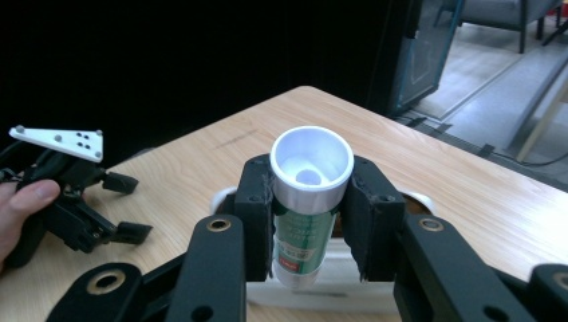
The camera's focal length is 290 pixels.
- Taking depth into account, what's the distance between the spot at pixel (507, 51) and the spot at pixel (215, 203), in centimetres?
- 315.0cm
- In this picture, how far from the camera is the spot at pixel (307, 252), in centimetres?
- 11.3cm
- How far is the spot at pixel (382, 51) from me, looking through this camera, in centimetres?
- 132.4cm
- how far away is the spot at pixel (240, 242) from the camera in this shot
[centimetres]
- 6.4cm
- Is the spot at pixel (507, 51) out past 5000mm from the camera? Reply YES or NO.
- NO
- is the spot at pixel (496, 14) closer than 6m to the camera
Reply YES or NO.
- YES
